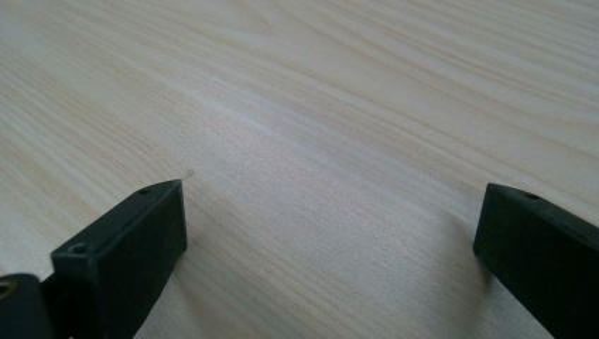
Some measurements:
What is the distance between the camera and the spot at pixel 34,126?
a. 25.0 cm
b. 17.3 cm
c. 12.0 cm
c
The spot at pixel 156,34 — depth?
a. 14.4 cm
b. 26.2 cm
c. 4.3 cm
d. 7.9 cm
a
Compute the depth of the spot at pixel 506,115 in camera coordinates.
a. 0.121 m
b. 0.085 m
a
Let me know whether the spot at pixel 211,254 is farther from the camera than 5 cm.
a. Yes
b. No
a
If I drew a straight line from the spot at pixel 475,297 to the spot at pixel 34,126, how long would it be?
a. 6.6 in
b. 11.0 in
a
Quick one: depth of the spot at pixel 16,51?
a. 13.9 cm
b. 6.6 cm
a
